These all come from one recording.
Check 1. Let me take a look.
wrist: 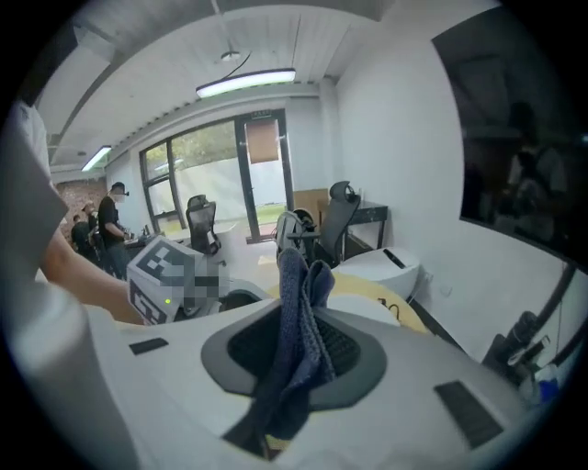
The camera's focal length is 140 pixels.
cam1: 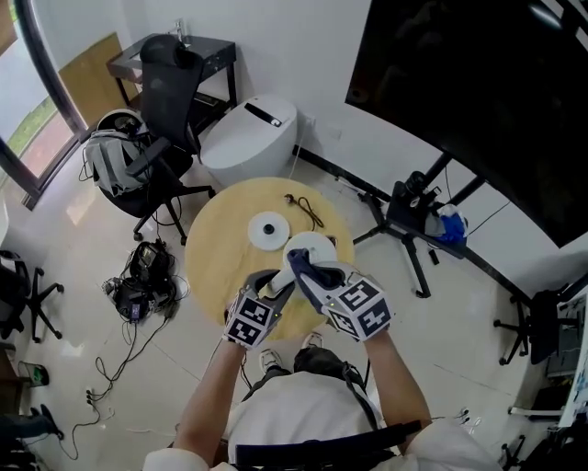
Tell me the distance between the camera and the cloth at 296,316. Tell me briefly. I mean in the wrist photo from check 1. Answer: The cloth at 296,316 is at a depth of 0.09 m.
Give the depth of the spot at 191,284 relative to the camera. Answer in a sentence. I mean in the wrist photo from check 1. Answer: From the lens, the spot at 191,284 is about 0.12 m away.
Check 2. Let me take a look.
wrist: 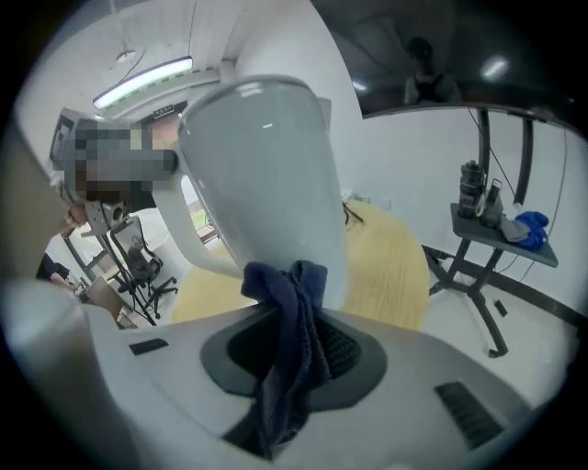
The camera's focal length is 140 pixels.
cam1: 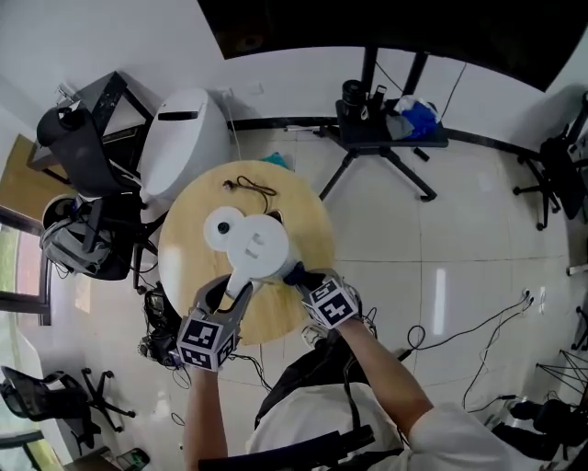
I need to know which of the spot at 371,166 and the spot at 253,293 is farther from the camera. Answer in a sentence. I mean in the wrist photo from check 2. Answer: Looking at the spot at 371,166 and the spot at 253,293, the one further back is the spot at 371,166.
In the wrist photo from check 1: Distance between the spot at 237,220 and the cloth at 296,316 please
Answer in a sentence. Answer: The distance of the spot at 237,220 from the cloth at 296,316 is about 2.99 m.
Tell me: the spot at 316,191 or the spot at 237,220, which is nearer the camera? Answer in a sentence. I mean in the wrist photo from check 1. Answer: Between the spot at 316,191 and the spot at 237,220, the lens is nearest to the spot at 316,191.
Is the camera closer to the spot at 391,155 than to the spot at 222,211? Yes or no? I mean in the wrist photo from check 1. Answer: Yes.
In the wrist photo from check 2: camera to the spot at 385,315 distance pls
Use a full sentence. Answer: The camera's distance to the spot at 385,315 comes out to 0.14 m.
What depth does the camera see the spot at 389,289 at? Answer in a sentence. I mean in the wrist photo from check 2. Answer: The z-distance from the camera to the spot at 389,289 is 0.17 m.
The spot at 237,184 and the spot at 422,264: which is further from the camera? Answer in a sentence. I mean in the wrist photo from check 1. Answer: For the spot at 237,184 versus the spot at 422,264, the deeper object is the spot at 237,184.
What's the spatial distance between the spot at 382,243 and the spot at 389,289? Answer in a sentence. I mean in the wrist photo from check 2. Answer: Taking depth into account, the spot at 382,243 and the spot at 389,289 are 0.10 m apart.
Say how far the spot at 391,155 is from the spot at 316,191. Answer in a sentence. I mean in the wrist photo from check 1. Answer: Between the spot at 391,155 and the spot at 316,191, the distance is 1.44 m.
